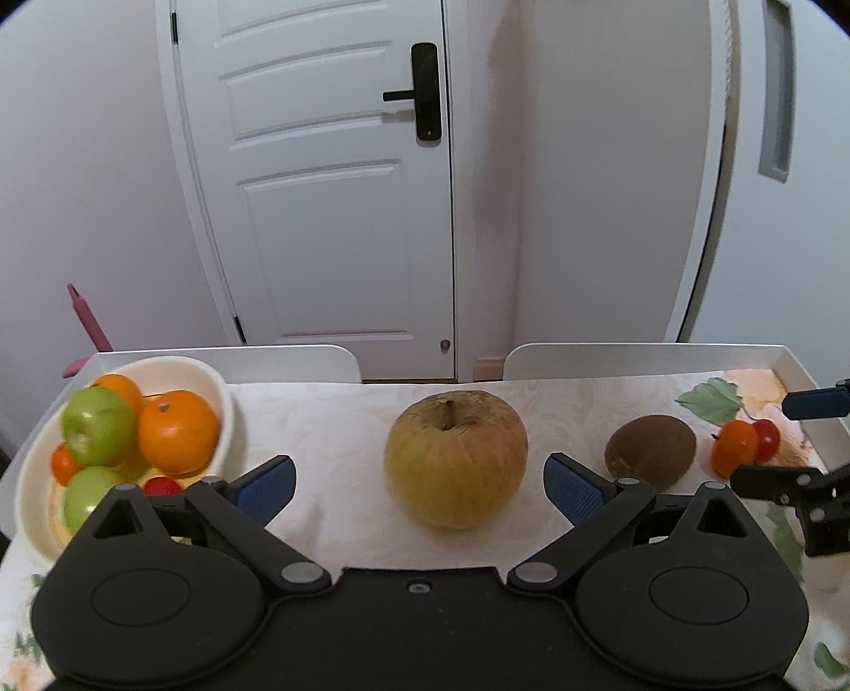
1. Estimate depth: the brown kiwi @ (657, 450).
19.2 centimeters.
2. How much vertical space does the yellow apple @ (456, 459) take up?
6.2 centimeters.
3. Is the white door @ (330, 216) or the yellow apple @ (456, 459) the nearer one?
The yellow apple.
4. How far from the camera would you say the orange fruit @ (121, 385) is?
23.7 centimeters.
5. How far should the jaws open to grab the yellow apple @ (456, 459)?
6.9 centimeters.
